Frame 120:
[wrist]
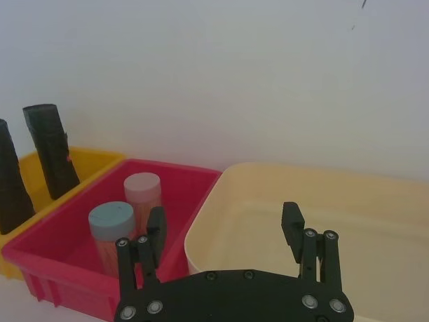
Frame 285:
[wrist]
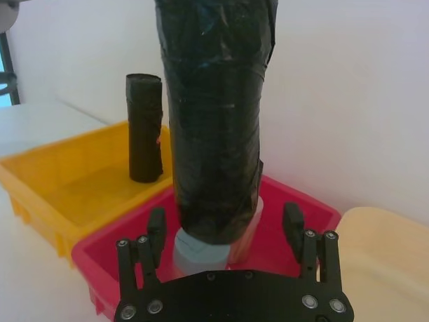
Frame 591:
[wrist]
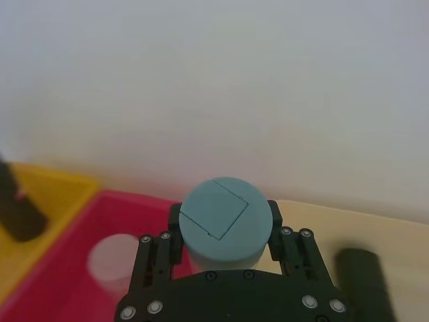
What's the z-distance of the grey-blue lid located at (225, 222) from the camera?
150 millimeters.
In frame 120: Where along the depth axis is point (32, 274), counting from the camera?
265 millimeters.
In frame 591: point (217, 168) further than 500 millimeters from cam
No.
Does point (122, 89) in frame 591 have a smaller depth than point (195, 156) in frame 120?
Yes.
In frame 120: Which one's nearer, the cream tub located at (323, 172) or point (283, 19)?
Point (283, 19).
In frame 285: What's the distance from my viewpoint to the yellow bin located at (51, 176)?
382 millimeters.
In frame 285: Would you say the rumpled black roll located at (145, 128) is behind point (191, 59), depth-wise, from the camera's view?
Yes.
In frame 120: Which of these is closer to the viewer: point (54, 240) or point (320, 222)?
Point (54, 240).
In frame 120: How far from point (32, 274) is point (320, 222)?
382 millimeters.
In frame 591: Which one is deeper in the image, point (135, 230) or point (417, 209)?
Point (135, 230).
